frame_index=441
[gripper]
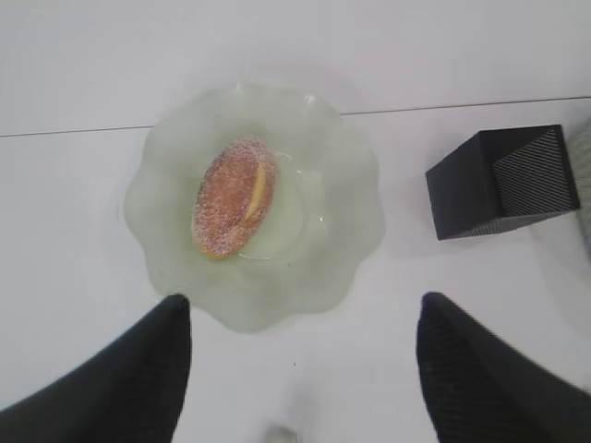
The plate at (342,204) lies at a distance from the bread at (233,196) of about 4.2 in.
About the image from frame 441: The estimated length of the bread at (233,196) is 4.7 in.
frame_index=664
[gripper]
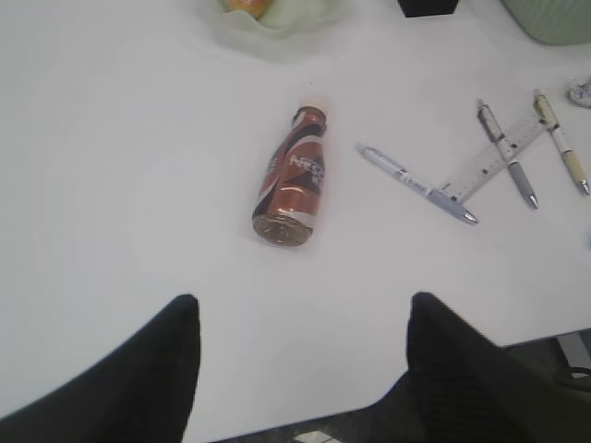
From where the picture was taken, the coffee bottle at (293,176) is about 16.4 in away.
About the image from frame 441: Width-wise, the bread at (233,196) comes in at 2.4 in.
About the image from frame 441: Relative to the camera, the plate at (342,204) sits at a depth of 16.7 in.
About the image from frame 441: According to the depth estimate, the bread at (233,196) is 15.0 in from the camera.
